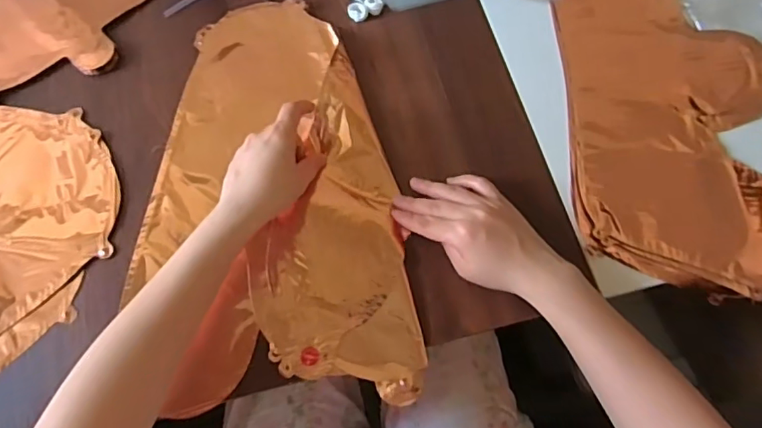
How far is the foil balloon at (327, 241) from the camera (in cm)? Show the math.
Endpoints: (288, 0), (288, 377)
Actual span: about 35.4 cm
Span in the image = 377 - 0 = 377 px
Focal length: about 520 px
Depth = focal length * actual span / span in the image = 520 * 35.4 / 377 = 48.8 cm
